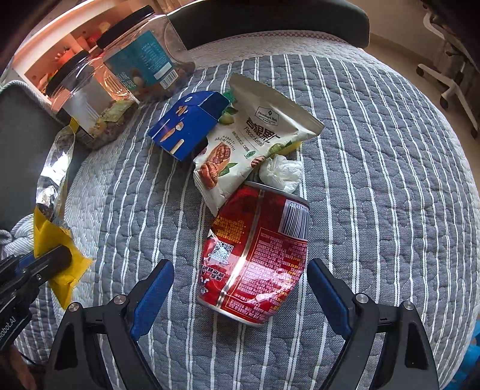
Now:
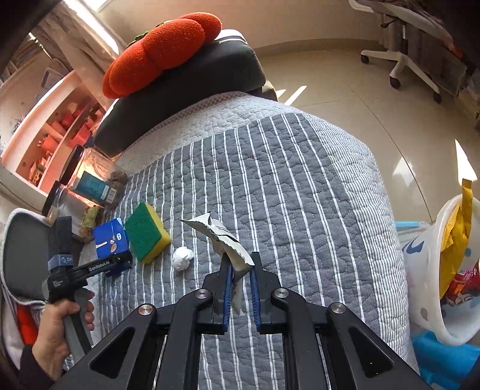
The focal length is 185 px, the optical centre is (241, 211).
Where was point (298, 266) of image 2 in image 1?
[445, 212]
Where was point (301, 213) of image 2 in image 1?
[440, 164]
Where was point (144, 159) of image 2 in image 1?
[224, 56]
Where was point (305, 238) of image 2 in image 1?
[447, 187]
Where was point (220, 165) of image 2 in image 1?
[358, 86]
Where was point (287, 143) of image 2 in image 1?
[415, 101]
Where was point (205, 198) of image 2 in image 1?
[347, 109]
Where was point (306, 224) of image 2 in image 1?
[445, 175]
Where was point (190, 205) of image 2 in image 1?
[326, 110]
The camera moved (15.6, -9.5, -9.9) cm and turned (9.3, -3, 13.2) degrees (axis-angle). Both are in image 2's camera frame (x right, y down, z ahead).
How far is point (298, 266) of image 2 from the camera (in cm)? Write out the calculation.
Same point in image 1: (445, 212)
Lens distortion: too large to triangulate
Depth by eye ≈ 19.2 cm
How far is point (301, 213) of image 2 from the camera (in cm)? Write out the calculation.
Same point in image 1: (440, 164)
Lens distortion: too large to triangulate
Depth by eye ≈ 21.2 cm
